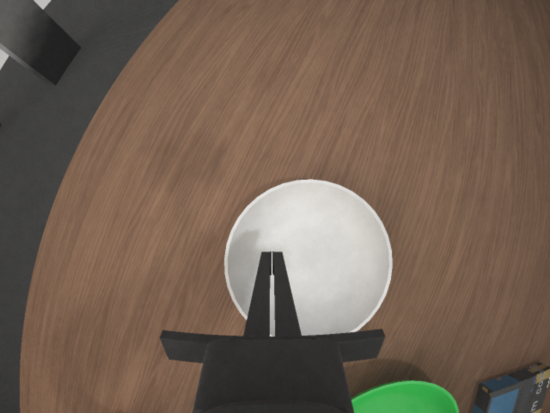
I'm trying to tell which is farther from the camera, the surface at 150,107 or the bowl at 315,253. The more distant is the surface at 150,107.
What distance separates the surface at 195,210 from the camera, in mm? Estimated at 287 millimeters.
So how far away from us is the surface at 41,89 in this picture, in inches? Close to 60.0 inches.
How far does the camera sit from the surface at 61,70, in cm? Its depth is about 146.6 centimeters.
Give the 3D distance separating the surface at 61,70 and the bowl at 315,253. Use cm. The distance is about 239.6 centimeters.
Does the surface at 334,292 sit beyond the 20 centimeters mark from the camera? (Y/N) Y
